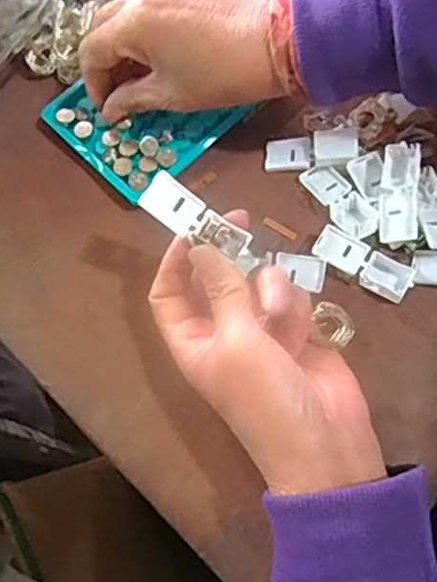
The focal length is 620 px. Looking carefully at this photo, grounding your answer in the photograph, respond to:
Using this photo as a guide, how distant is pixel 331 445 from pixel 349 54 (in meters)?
0.18

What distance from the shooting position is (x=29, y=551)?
1.768 ft

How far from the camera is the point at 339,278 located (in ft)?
1.13

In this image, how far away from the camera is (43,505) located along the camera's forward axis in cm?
56.6

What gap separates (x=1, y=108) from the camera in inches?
16.14

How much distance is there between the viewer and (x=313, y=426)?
0.842 feet

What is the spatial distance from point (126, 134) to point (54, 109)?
1.88 inches

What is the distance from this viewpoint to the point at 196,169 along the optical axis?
37.9 centimetres

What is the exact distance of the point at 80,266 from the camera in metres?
0.36

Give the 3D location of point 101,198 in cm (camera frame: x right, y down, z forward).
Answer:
(-7.1, -5.5, 37.8)

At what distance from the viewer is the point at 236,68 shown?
317 mm

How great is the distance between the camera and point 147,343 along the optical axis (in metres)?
0.34

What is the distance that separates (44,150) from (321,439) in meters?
0.26

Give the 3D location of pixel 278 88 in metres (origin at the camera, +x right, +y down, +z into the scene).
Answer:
(0.031, -0.103, 0.319)

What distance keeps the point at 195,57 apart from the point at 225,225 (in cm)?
9.2

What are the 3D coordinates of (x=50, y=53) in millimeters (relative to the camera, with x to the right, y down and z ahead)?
(-108, -153, 406)
